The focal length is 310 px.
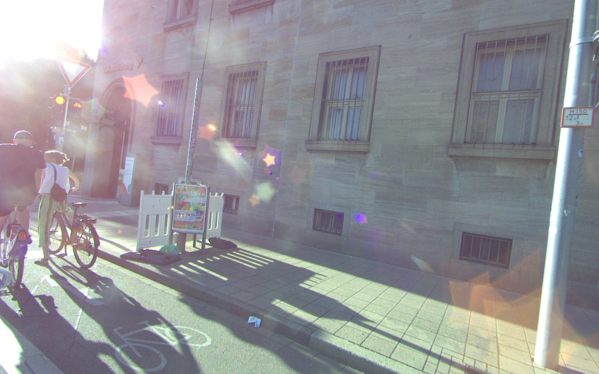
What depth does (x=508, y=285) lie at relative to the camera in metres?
5.59

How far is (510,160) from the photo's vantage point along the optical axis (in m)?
5.64

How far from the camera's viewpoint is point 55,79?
3489cm

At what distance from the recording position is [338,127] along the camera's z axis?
791 cm

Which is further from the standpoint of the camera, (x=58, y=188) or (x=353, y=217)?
(x=353, y=217)

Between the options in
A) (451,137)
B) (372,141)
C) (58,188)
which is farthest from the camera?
(372,141)

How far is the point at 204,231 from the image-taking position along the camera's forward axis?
19.1 ft

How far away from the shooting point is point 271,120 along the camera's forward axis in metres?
8.66

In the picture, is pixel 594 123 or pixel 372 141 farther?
pixel 372 141

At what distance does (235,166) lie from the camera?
9254 mm

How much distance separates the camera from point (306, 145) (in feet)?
25.8

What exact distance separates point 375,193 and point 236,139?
4.46 meters

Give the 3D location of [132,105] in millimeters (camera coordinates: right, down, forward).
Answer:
(-8138, -4187, 14836)

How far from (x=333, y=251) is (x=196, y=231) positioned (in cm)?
325

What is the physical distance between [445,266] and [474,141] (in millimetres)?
2532

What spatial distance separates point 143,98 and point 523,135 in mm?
12274

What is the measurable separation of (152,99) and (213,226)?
727cm

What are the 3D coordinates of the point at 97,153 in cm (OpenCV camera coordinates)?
(-902, -178, 1363)

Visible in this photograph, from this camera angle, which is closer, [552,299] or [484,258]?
[552,299]

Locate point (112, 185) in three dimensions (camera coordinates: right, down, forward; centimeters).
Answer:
(-888, -44, 1450)

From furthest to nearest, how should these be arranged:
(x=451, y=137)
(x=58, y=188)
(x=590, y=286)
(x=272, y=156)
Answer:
1. (x=272, y=156)
2. (x=451, y=137)
3. (x=590, y=286)
4. (x=58, y=188)

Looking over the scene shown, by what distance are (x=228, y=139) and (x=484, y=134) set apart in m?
6.65

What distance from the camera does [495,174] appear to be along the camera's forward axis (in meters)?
5.82
